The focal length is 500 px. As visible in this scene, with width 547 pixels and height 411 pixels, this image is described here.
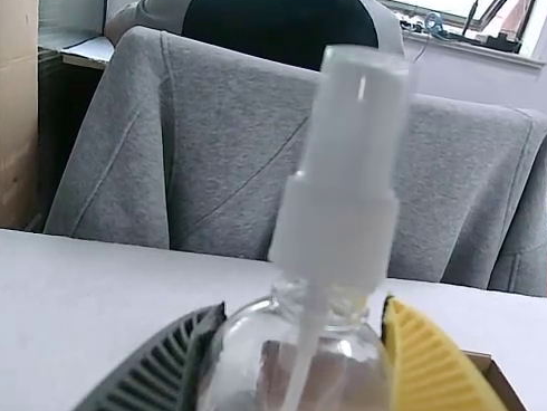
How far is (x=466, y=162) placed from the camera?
0.49m

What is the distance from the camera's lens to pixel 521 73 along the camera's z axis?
208.6 centimetres

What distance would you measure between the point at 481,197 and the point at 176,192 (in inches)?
12.11

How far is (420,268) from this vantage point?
0.53 m

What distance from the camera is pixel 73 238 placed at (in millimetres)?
505

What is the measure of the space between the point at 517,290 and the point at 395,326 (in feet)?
1.67

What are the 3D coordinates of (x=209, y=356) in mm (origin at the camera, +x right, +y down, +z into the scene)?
(-13, 31, 105)

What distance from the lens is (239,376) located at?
0.327 ft

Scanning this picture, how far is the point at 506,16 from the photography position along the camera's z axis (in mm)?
2061

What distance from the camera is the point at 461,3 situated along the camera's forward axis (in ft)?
6.73

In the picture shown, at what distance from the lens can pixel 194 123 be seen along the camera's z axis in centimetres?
46.5

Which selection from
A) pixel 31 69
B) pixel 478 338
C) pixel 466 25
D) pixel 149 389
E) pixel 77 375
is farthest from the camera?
pixel 466 25

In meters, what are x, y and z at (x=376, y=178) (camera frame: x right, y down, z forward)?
(0.019, -0.005, 0.091)

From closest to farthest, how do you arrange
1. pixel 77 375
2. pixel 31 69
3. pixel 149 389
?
pixel 149 389, pixel 77 375, pixel 31 69

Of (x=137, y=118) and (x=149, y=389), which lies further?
(x=137, y=118)

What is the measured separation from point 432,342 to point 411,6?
2.20 m

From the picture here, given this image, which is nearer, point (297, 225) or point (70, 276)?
point (297, 225)

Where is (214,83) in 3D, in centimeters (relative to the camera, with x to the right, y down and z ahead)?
(-5.2, -10.9, 45.2)

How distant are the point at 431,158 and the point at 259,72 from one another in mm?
184

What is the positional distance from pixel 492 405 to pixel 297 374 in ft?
0.12

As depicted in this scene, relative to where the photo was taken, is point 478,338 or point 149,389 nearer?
point 149,389

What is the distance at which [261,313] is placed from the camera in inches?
4.14

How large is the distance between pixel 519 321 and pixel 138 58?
0.41 m
